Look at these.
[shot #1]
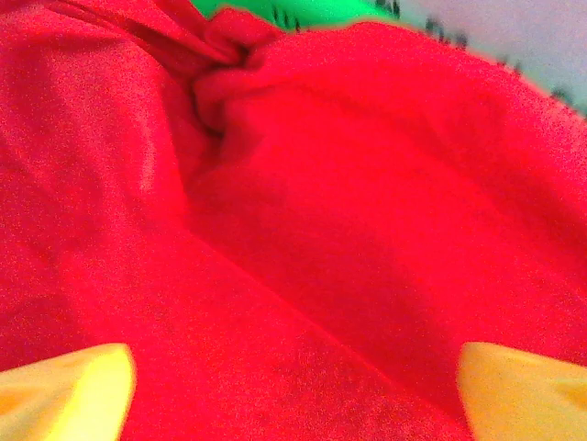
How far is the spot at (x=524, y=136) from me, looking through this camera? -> approx. 14.2 cm
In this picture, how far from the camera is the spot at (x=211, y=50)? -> approx. 19.3 cm
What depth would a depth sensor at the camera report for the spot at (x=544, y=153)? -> approx. 14.0 cm
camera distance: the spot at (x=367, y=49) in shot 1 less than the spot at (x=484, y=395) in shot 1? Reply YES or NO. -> NO
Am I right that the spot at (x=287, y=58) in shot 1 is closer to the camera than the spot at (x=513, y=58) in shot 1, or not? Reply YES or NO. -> NO
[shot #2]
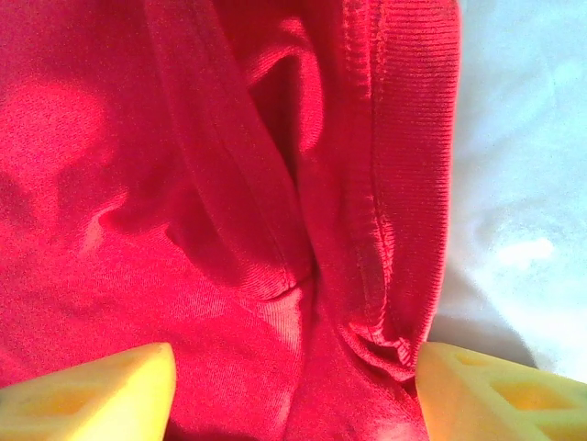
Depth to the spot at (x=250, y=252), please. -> approx. 10.1 cm
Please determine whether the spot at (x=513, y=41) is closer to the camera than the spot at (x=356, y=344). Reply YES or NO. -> YES
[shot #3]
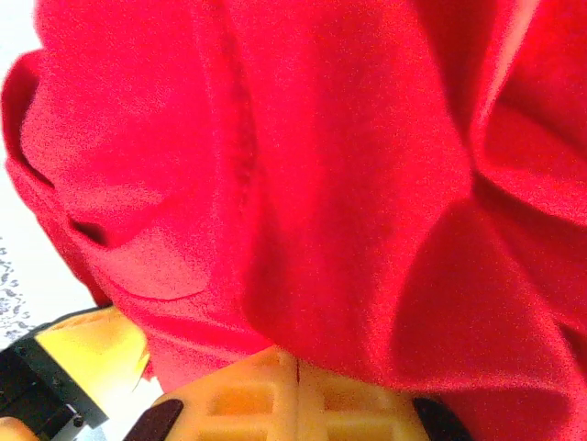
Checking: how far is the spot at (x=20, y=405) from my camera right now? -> approx. 18.1 cm
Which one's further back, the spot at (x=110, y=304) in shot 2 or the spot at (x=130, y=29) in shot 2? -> the spot at (x=110, y=304) in shot 2
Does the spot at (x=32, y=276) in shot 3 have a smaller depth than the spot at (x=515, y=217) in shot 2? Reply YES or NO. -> NO
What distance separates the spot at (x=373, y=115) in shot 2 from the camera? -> approx. 8.5 cm
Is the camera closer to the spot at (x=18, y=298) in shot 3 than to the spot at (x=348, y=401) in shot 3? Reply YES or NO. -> NO
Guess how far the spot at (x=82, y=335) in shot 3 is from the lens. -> approx. 17.9 cm
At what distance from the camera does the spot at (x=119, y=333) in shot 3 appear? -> approx. 17.4 cm
